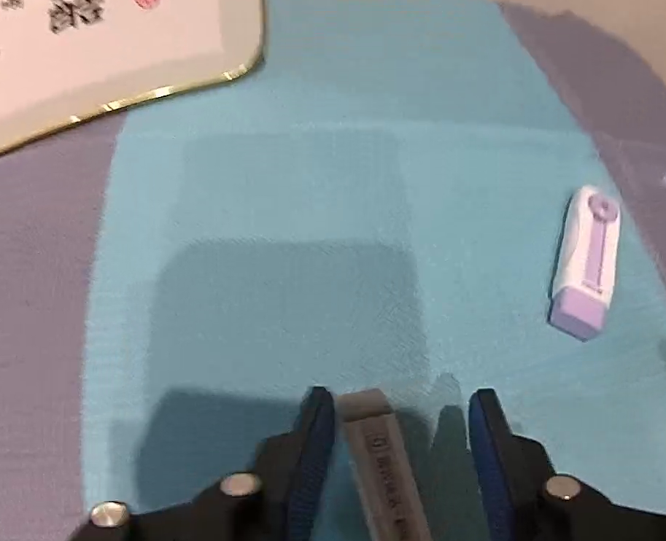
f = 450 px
- Is the surface at [356, 317] or is the grey eraser at [391, 491] the farther one from the camera?
- The surface at [356, 317] is further away.
- As seen in the photo, which lies farther from the camera: the surface at [428, 432] or the desk at [276, 220]?
- The desk at [276, 220].
- How far does the surface at [271, 219] lie from the point of view of this shot? Answer in mm.
- 172 mm, roughly.
- Depth-wise, the surface at [546, 386] or the surface at [95, 84]: which comes first?
- The surface at [546, 386], by the look of it.
- What depth would a depth sensor at the camera report for the surface at [119, 212]? Answer in mm.
- I'd say 168 mm.
- How far from the camera would you say the surface at [585, 216] is? Answer in mm.
- Estimated at 173 mm.
- Find the distance between the grey eraser at [391, 491] and the desk at [276, 220]. Answer in mm.
- My estimate is 106 mm.
